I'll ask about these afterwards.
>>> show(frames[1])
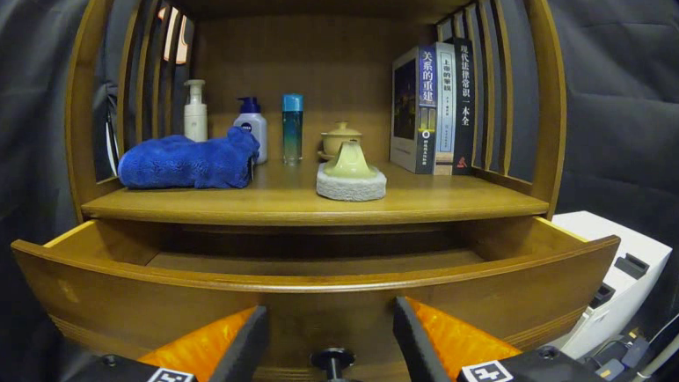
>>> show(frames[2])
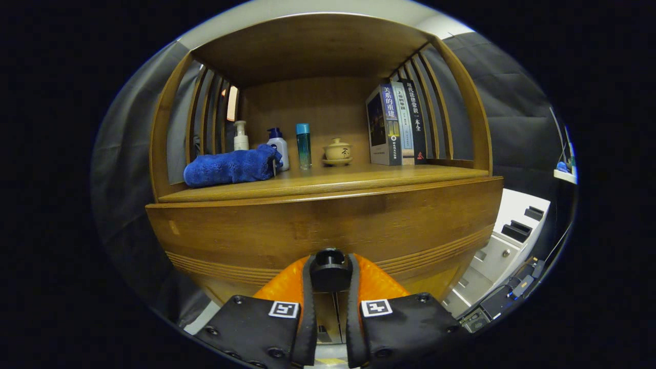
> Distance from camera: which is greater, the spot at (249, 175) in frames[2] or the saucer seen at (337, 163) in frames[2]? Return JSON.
{"answer": "saucer seen at (337, 163) in frames[2]"}
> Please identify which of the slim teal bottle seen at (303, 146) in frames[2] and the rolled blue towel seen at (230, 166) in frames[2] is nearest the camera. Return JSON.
{"answer": "rolled blue towel"}
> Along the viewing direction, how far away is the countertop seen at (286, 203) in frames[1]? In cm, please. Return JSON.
{"answer_cm": 28.1}
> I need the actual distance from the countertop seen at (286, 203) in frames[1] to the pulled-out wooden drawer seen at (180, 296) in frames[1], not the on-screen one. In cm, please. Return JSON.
{"answer_cm": 16.2}
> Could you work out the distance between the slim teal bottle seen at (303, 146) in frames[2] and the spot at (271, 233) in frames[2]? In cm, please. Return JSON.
{"answer_cm": 34.7}
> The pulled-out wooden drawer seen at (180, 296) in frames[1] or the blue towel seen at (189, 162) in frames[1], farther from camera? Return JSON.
{"answer": "blue towel"}
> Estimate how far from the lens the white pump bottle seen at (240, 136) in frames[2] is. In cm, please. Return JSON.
{"answer_cm": 41.3}
